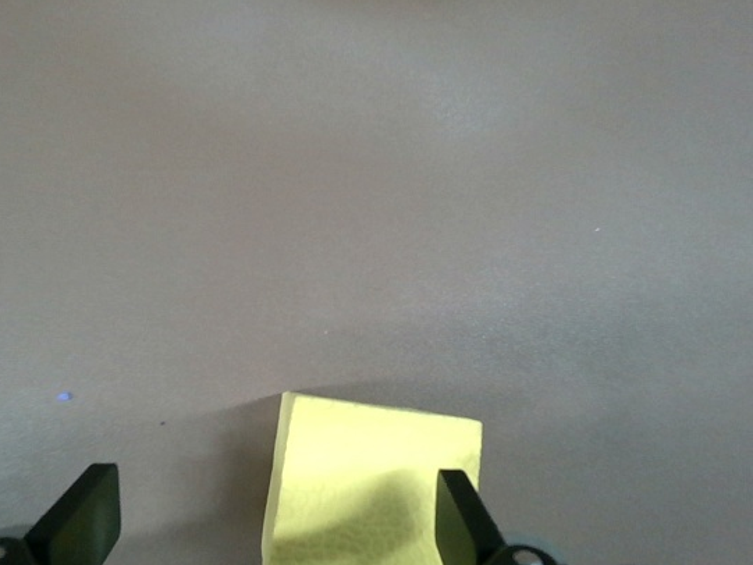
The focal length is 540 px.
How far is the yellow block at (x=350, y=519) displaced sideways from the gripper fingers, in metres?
Maybe 0.021 metres right.

